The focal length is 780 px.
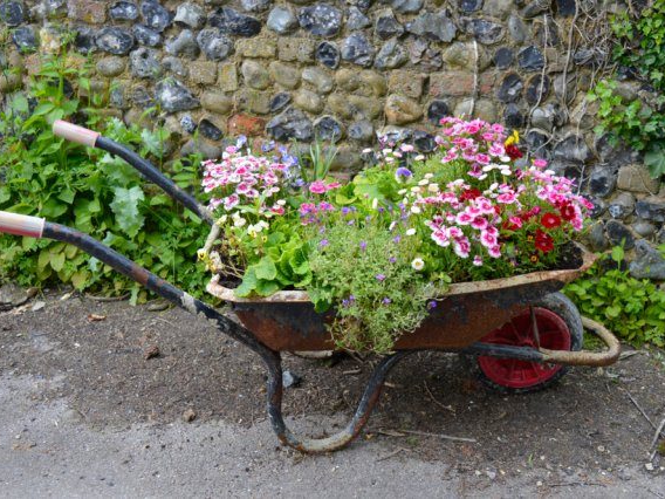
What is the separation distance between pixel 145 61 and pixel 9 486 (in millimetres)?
2253

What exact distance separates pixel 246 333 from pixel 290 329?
0.53 feet

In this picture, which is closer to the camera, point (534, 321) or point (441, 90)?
point (534, 321)

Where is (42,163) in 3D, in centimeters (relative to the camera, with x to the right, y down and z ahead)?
(-155, -46, 417)

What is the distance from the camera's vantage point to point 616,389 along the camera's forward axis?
11.1 ft

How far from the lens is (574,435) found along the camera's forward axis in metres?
3.05

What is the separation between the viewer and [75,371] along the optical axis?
3.62m

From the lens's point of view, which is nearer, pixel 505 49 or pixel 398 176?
pixel 398 176

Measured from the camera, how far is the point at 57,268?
13.7ft

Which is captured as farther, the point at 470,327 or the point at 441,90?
the point at 441,90

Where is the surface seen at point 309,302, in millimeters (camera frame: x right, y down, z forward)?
(-76, 178, 2598)

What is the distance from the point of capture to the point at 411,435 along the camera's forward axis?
10.1 feet

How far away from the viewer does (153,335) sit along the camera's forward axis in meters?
3.89

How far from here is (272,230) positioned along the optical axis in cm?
298

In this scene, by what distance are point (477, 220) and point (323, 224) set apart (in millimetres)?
606

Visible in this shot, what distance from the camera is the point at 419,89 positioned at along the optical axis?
380 centimetres

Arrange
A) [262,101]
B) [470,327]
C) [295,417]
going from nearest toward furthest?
1. [470,327]
2. [295,417]
3. [262,101]

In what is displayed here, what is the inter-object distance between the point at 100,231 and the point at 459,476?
2.29 m

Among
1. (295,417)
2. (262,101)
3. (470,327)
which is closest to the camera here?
(470,327)

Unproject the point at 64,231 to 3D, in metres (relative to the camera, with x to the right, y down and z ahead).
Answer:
(-0.82, -0.06, 2.39)

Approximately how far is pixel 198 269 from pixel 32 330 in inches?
35.3

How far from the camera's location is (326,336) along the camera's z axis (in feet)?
8.84

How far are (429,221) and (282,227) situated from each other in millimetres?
640
